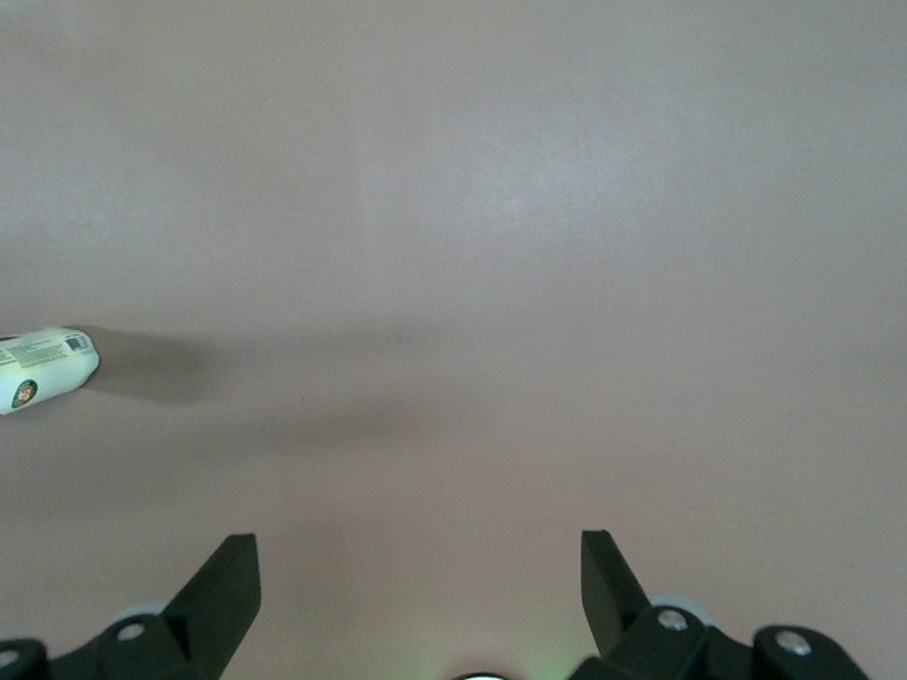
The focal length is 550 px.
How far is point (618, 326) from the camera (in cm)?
63.2
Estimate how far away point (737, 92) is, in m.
0.587
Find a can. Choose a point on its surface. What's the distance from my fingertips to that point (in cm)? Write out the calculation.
Where the fingertips would meet: pixel (420, 541), depth ≈ 16.4 cm
Can: pixel (46, 366), depth ≈ 54.4 cm
Forward = object depth - fingertip depth = 54.4 - 16.4 = 38.0 cm
Right of the fingertips ≈ -40.1 cm
Down from the fingertips ≈ -3.6 cm
Total distance = √(forward² + right² + down²) = √(38.0² + (-40.1)² + (-3.6)²) = 55.4 cm
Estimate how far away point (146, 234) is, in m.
0.607
